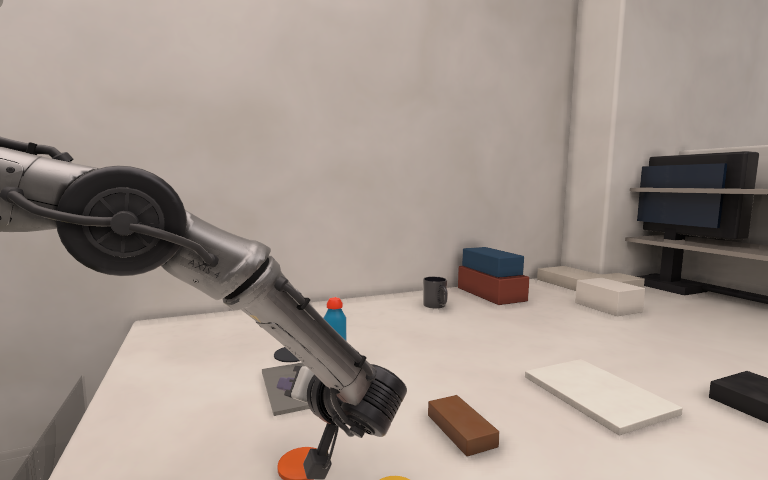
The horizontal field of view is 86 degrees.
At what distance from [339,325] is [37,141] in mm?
928

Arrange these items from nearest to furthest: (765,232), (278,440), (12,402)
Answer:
1. (278,440)
2. (12,402)
3. (765,232)

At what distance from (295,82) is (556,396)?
1.122 m

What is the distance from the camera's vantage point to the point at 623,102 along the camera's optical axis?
156.0 cm

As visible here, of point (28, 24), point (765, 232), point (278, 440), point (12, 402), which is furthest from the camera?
point (765, 232)

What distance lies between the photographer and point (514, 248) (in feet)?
5.621

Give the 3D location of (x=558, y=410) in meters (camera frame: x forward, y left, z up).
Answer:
(0.739, -0.315, -0.308)

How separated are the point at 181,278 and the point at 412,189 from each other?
122.3cm

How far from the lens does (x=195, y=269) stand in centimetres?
31.7

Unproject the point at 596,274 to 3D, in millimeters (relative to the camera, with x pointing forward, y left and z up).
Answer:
(1636, -850, -138)

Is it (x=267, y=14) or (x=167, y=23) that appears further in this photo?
(x=267, y=14)

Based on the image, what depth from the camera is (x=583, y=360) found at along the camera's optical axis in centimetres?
91.5

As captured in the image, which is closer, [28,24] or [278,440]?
[278,440]

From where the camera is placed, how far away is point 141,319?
3.955ft

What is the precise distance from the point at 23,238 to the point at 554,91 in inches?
73.37

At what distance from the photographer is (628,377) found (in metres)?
0.868

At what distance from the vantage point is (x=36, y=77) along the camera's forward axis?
1.042m

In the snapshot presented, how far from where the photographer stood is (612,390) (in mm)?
782

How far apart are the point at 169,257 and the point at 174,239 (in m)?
0.019

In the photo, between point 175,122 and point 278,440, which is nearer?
point 278,440

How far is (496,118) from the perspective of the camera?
1596mm

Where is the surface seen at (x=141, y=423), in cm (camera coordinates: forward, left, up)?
(69.0, 40.9, -31.0)

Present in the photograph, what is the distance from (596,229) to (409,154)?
82.6 cm
